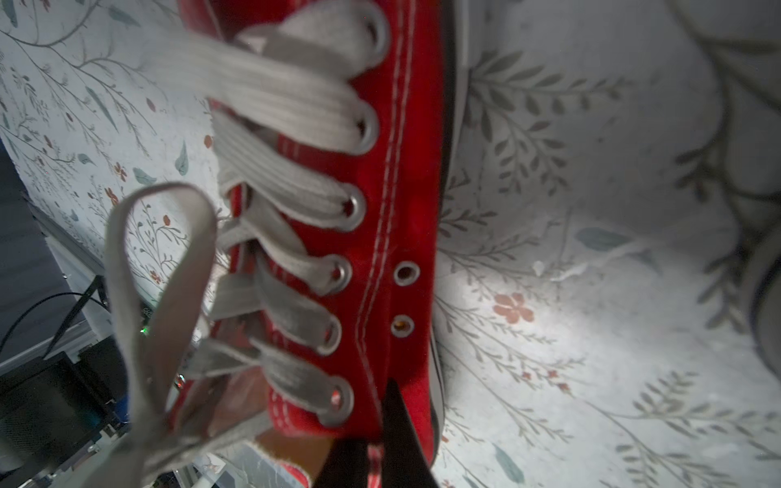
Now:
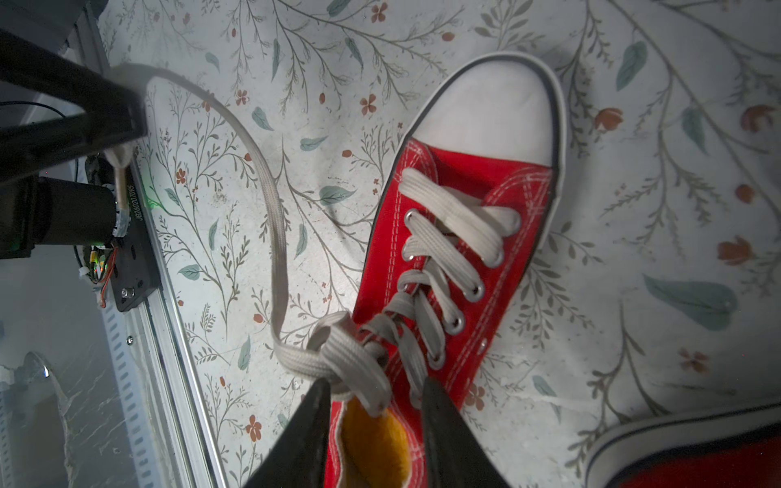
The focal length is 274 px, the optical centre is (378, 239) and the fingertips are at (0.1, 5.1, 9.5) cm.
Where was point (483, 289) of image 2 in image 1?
[361, 199]
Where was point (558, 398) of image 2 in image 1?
[636, 240]
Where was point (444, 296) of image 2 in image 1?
[289, 252]
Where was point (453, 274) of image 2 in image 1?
[290, 203]
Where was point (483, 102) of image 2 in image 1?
out of view
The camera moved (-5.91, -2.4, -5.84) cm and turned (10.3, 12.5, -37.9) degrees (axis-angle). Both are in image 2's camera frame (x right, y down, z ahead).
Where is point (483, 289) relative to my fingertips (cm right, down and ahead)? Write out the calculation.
Same point in image 1: (361, 199)
Lens distortion: small
Corrected for the turn = (361, 199) rotated by (-10.3, -12.5, 37.9) degrees = (317, 223)
Parallax in x = 317 - 483 = -166 px
Pixels from centre = 317 - 378 = -61 px
Depth = (focal length · move right - pixels from centre · move ahead) / parallax = (274 · (-5.91) - (-61) · (-5.84)) / (-166) = (-1619.34 - 356.24) / (-166) = -1975.58 / (-166) = 11.9 cm
Right of the camera ≈ 4.6 cm
Down from the camera ≈ 2.0 cm
Offset = (right, down, depth) - fingertips = (4.6, 2.0, 11.9) - (0.1, 5.1, 9.5) = (4.5, -3.1, 2.4) cm
Between the fingers? no
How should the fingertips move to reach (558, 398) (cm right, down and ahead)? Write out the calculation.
Same point in image 1: (636, 240)
Lens distortion: small
Corrected for the turn = (636, 240) rotated by (-10.3, -12.5, 37.9) degrees = (494, 411)
Parallax in x = 494 - 558 = -64 px
Pixels from centre = 494 - 378 = 116 px
Depth = (focal length · move right - pixels from centre · move ahead) / parallax = (274 · (-5.91) - 116 · (-5.84)) / (-64) = (-1619.34 - (-677.44)) / (-64) = -941.9 / (-64) = 14.7 cm
Right of the camera ≈ 9.7 cm
Down from the camera ≈ 8.0 cm
Offset = (right, down, depth) - fingertips = (9.7, 8.0, 14.7) - (0.1, 5.1, 9.5) = (9.6, 2.9, 5.2) cm
Between the fingers? no
